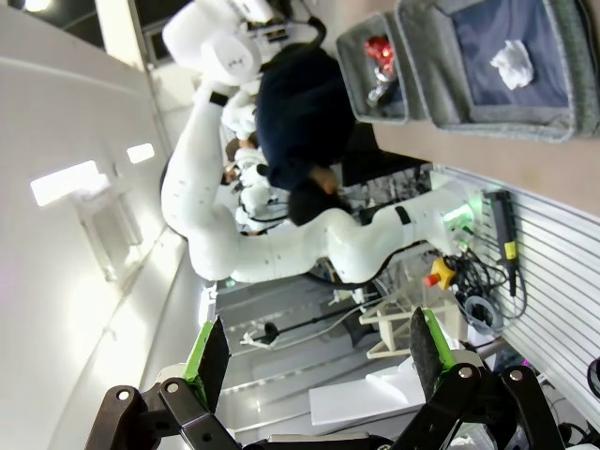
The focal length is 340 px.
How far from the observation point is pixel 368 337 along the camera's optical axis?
384.0cm

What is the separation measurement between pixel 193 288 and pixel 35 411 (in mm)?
3650

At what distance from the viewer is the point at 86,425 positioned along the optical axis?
1.564m

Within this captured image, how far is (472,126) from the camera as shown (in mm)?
419

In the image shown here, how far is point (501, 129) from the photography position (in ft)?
1.180

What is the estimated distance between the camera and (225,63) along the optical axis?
522mm

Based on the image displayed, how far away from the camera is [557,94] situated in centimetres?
30.4

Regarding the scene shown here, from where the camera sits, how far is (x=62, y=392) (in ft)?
4.912

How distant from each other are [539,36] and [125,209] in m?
3.717

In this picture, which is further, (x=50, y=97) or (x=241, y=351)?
(x=241, y=351)

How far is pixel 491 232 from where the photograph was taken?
746mm

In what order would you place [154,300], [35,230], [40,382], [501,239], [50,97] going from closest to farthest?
[501,239], [40,382], [35,230], [50,97], [154,300]

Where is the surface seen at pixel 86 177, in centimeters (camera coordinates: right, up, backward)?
(-190.0, 50.0, -265.5)

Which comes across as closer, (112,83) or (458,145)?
(458,145)

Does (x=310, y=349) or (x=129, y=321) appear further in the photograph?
(x=310, y=349)

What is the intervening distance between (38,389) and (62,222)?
1.259 meters

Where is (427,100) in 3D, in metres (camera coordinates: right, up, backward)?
(0.203, 0.209, -0.491)

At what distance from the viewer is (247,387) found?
11.397 feet

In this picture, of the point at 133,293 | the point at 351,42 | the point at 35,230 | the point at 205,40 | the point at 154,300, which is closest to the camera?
the point at 205,40

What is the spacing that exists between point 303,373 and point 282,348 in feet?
1.878

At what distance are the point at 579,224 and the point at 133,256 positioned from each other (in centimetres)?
350.7

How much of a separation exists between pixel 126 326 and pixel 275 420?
63.99 inches

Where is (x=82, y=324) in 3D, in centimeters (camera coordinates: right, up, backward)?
(-148.7, -63.0, -199.0)
